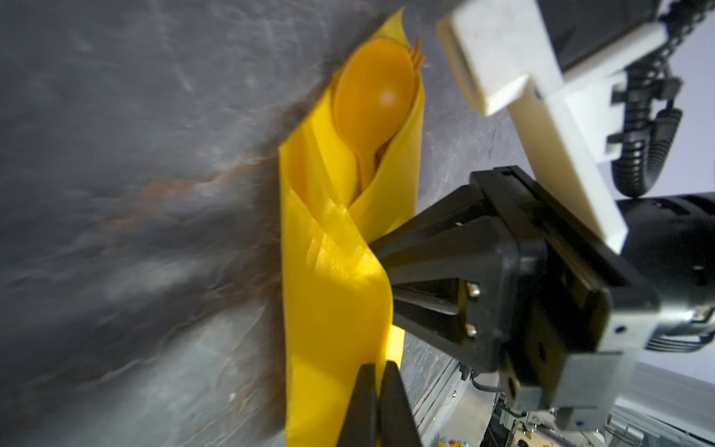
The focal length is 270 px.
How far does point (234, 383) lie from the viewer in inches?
4.51

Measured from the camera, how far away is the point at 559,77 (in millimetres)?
73

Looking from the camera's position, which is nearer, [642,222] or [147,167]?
[147,167]

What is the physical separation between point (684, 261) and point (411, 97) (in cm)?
12.0

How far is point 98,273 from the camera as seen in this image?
3.00 inches

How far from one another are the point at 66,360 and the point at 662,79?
187mm

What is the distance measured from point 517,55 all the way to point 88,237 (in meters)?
0.121

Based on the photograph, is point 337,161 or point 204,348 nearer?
point 204,348

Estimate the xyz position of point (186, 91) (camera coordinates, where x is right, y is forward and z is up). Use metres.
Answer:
(-0.049, 0.081, 0.035)

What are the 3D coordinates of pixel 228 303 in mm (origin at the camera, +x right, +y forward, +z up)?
(-48, 105, -28)

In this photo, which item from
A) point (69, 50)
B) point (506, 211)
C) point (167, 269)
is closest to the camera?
point (69, 50)

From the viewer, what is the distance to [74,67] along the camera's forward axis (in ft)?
0.214

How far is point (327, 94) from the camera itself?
0.113 metres

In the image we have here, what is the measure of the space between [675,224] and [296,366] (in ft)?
0.504

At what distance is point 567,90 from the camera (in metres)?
0.073

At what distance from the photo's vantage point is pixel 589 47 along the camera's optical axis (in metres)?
0.071

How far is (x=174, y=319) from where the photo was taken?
92 mm

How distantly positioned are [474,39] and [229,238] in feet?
0.318

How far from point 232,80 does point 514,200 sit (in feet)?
0.379

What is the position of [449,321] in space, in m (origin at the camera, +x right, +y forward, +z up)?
(0.045, 0.130, -0.044)

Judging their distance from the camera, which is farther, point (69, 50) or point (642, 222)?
point (642, 222)

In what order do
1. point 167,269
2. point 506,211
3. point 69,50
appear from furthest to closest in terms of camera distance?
1. point 506,211
2. point 167,269
3. point 69,50

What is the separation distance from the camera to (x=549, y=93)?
7.4 cm
